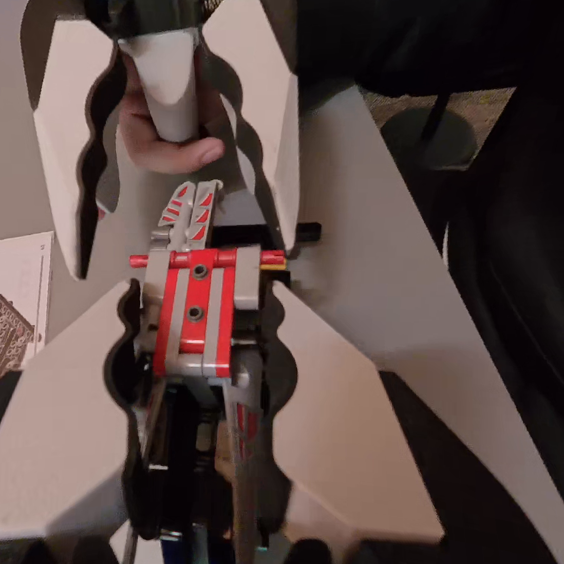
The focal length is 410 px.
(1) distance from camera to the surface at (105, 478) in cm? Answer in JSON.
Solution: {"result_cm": 6.1}
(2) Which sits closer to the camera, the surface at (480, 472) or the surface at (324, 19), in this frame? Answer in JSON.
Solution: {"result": "surface at (480, 472)"}
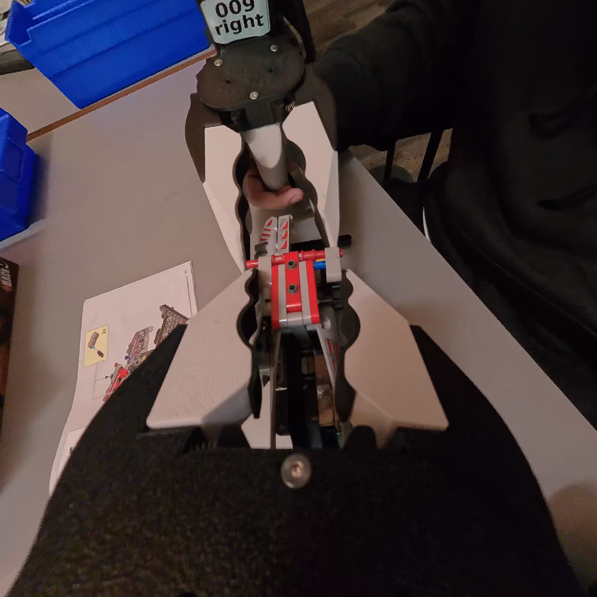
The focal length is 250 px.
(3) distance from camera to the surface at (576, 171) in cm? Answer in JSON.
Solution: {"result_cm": 16.6}
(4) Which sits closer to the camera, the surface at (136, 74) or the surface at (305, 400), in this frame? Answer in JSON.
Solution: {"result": "surface at (305, 400)"}
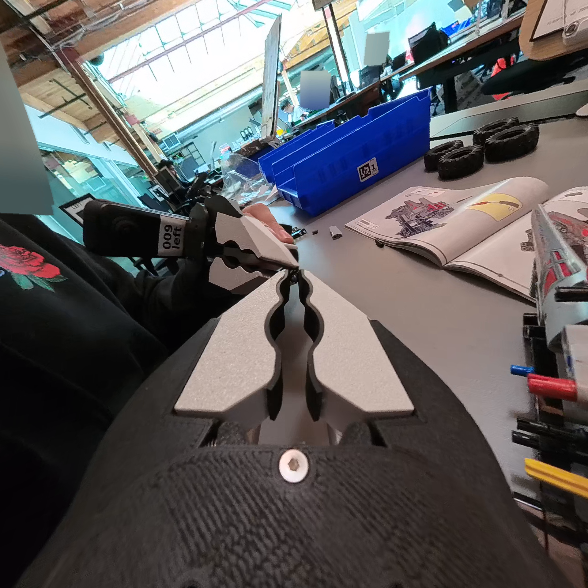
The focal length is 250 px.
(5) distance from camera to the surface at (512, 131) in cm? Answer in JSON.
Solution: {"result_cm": 34.1}
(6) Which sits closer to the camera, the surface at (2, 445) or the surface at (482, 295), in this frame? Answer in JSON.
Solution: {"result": "surface at (2, 445)"}
